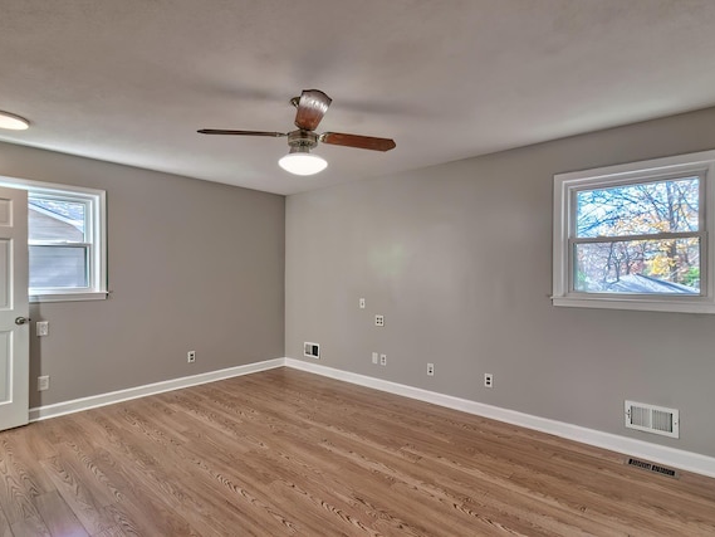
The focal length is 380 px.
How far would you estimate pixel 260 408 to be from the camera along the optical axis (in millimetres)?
3805

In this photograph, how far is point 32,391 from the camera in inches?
137

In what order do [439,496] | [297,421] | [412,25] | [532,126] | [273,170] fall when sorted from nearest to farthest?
[412,25]
[439,496]
[532,126]
[297,421]
[273,170]

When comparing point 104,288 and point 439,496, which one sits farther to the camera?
point 104,288

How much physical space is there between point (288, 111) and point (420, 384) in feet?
9.78

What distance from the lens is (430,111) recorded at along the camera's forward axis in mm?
2620

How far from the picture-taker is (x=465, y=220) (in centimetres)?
376

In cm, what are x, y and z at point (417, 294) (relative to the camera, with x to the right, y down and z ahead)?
(66, 29, 413)

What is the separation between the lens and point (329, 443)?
9.99 ft

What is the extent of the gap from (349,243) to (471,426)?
2.50m

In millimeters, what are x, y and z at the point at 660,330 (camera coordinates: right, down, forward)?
(2208, 448, 2727)

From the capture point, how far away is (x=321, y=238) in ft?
16.8

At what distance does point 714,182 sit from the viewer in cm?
252

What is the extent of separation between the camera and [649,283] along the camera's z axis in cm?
283

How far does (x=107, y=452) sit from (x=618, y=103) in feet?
14.3

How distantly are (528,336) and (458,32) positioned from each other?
8.40ft

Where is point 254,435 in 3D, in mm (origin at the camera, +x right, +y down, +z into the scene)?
(-845, 1377, 3172)

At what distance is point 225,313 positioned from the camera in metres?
4.93

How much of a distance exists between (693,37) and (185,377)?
5.12 metres

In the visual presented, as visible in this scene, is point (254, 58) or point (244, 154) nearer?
point (254, 58)

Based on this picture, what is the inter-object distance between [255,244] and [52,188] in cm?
221

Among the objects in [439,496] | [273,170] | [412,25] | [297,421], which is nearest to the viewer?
[412,25]

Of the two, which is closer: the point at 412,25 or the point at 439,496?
the point at 412,25
